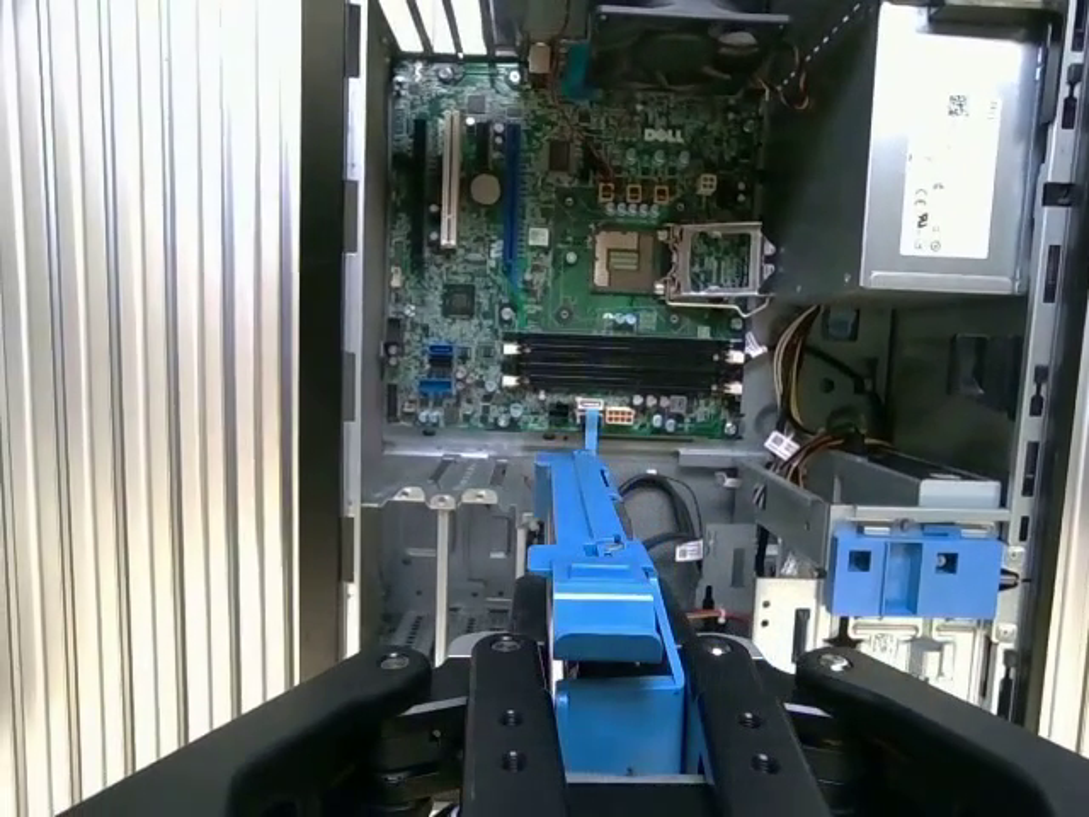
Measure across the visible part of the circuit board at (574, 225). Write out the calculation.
Real size ≈ 21.9 cm
Edges: (568, 430), (578, 101)
Apparent size = √((578 - 568)² + (430 - 101)²) = 329 px
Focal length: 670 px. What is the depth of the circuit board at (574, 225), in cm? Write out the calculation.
Depth = focal length · real size / apparent size = 670 · 21.9 / 329 = 44.6 cm
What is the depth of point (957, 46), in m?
0.307
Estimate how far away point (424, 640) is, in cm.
43.2
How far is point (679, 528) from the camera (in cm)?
48.1
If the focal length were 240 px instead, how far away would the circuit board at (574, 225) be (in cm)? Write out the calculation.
Depth = focal length · real size / apparent size = 240 · 21.9 / 329 = 16.0 cm
